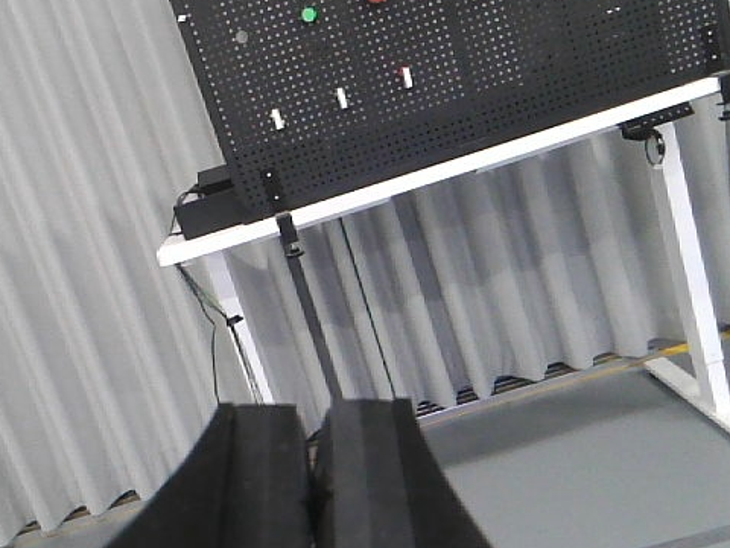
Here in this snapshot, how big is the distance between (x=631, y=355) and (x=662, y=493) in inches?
26.32

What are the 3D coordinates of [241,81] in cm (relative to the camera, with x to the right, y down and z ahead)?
(-22.9, -35.6, 137.4)

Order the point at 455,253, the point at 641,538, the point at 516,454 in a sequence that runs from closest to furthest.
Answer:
the point at 641,538 < the point at 516,454 < the point at 455,253

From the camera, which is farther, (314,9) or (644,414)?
(644,414)

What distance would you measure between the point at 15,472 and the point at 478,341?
4.723ft

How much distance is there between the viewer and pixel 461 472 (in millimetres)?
1977

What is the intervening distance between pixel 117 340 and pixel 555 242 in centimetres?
131.0

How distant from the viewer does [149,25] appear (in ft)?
6.473

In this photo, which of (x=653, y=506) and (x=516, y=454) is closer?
(x=653, y=506)

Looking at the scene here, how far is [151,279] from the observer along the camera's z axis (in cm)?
217.0

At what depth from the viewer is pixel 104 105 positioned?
79.47 inches

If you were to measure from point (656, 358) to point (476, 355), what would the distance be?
506 mm

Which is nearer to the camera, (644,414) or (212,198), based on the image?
(212,198)

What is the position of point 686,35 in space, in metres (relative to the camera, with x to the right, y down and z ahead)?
(0.595, -0.444, 1.445)

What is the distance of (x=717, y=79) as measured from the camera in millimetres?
1439

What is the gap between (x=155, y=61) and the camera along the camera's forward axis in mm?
1995

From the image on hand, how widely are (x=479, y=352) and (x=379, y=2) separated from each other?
1195 millimetres

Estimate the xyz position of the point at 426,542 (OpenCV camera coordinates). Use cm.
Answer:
(0.7, 2.9, 8.4)

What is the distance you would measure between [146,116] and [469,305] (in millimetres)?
1078

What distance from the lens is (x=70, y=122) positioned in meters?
2.010

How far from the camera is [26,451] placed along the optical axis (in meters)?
2.199

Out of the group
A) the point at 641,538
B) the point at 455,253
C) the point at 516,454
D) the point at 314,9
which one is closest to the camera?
the point at 314,9

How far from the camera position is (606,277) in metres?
2.240
